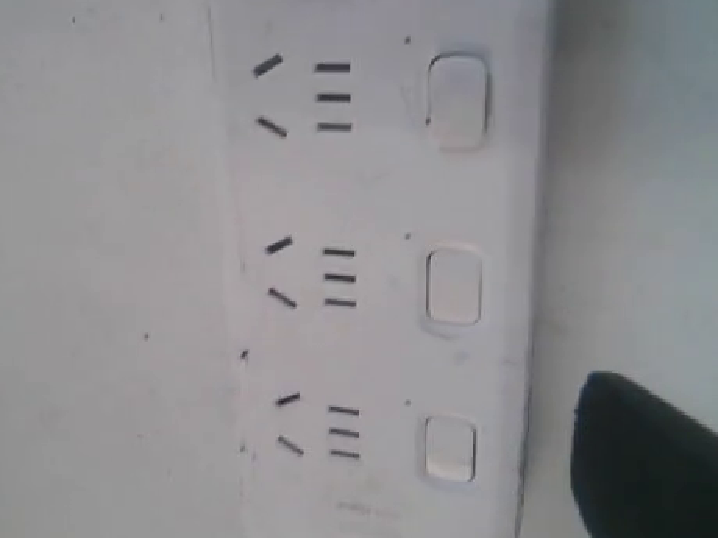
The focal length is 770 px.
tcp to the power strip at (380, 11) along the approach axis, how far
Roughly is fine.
5 cm
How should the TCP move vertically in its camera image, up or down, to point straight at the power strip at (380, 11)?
Up
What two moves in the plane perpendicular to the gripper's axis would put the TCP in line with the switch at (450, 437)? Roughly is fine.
Right: 4 cm; down: 3 cm
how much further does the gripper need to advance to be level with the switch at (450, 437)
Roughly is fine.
4 cm
